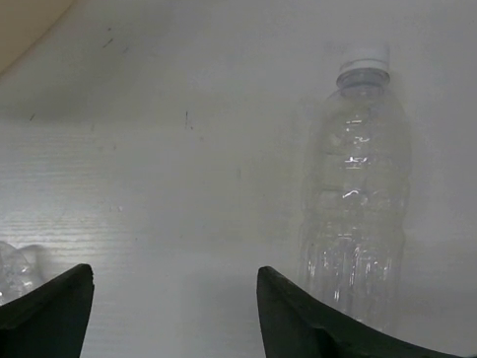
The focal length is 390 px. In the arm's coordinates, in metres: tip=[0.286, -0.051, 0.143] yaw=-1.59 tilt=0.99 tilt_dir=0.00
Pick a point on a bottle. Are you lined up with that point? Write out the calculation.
Bottle: pixel (355, 192)
Spot straight below the gripper: (184, 273)
Error right in the image ≈ 0.124 m
Error up in the image ≈ 0.058 m
Image right, in the arm's axes = (cos(yaw), sin(yaw)) = (cos(-1.59), sin(-1.59)) = (-0.019, -1.000)
Image up, in the arm's axes = (-sin(yaw), cos(yaw)) = (1.000, -0.019)
Move = error right × image right + error up × image up = 0.124 × (-0.019, -1.000) + 0.058 × (1.000, -0.019) = (0.056, -0.125) m
Target = tip + move = (0.286, -0.051) + (0.056, -0.125) = (0.342, -0.176) m
Distance to move = √(0.056² + (-0.125)²) = 0.137 m
Lined up (within 0.02 m)? 0.137 ≥ 0.02, so no
